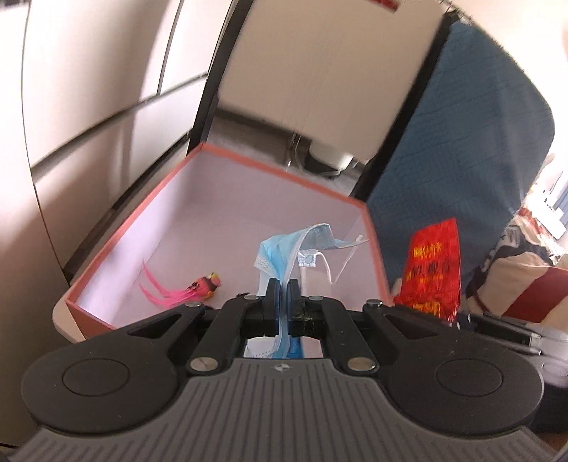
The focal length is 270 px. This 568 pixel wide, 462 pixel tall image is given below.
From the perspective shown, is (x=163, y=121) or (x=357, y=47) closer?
(x=357, y=47)

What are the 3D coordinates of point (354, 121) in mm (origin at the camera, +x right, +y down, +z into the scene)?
(120, -174, 417)

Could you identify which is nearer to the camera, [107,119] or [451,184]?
[107,119]

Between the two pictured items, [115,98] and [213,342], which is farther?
[115,98]

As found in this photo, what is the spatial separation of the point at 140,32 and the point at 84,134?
0.20m

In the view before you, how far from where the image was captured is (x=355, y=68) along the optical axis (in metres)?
0.37

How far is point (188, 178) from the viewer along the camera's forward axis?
16.43 inches

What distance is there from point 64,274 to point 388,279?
0.63 meters

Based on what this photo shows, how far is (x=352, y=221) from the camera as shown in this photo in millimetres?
471

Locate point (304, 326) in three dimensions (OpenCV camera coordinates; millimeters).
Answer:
(8, 41, 102)

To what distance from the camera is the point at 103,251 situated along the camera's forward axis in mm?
206

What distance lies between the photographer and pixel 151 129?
1.838 ft

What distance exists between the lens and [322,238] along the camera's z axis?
184 mm

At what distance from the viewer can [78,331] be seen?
228 mm

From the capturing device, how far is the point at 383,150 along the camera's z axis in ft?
1.40

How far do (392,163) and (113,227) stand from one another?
583 millimetres

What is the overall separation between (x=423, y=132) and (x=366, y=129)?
10.0cm
